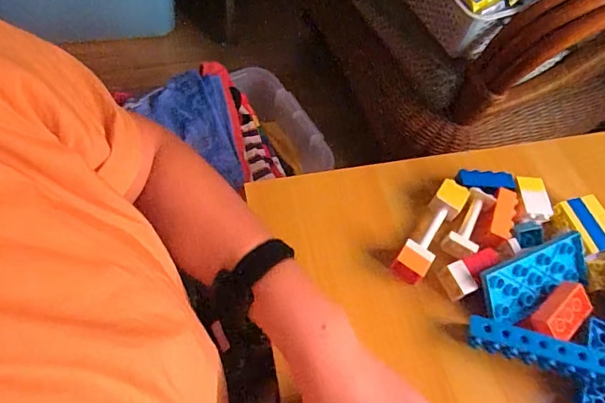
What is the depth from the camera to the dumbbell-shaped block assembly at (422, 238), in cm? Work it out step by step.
Edge pixels: (460, 185), (402, 279)
Real size parallel to the image plane ≈ 12.5 cm
Apparent size = sqrt((460 - 402)^2 + (279 - 185)^2) = 110 px
Focal length ≈ 450 px
Depth = focal length * real size / apparent size = 450 * 12.5 / 110 = 51.1 cm
